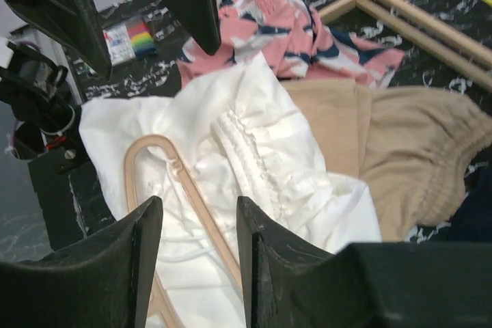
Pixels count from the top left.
1. The direction from the white fabric at (231, 121) to the pink navy-patterned garment at (276, 27) in the image: down or up?
up
2. Which horizontal way, in image terms, does the pink navy-patterned garment at (276, 27) need to be moved to align with the gripper?
left
3. is the white fabric at (231, 121) on the right of the claw? Write 1 for yes and 0 for no.
1
